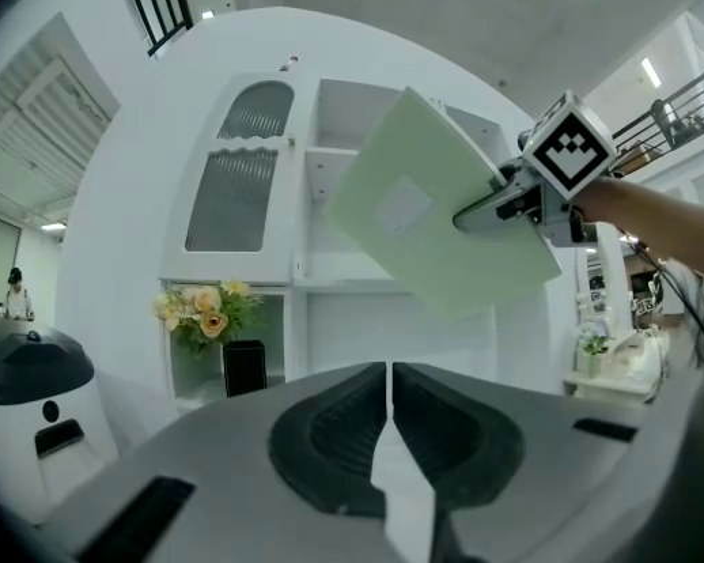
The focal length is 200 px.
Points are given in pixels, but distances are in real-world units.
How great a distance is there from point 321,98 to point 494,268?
73.7 centimetres

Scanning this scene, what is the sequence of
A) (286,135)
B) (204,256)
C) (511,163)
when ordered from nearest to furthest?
(511,163), (204,256), (286,135)

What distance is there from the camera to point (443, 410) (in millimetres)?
67

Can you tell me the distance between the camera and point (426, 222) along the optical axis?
0.26 metres

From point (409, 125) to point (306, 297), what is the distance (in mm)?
511

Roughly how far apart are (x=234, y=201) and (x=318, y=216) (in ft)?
1.00

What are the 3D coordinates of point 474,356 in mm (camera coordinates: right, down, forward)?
(447, 294, 665)

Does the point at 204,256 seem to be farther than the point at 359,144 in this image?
No

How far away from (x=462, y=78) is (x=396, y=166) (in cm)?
161.1

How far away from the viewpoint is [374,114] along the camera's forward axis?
23.54 inches

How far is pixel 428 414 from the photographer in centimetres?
7.7

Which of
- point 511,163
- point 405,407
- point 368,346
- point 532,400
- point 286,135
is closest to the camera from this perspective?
point 532,400

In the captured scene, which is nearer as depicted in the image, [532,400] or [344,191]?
[532,400]

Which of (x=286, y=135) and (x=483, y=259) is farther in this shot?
(x=286, y=135)

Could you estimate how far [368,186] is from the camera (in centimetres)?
25.9

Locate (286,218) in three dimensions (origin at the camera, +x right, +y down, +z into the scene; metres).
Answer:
(-0.135, -0.124, 0.397)

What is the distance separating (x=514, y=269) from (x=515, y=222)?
76 mm

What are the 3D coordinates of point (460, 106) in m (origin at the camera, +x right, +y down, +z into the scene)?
(0.370, -0.627, 0.513)

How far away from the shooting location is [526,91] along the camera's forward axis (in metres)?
2.37

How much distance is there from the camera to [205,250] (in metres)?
0.38

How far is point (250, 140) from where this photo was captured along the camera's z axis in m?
0.41

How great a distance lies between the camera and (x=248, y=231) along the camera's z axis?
0.39 meters

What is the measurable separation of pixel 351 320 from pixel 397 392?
1.797 feet
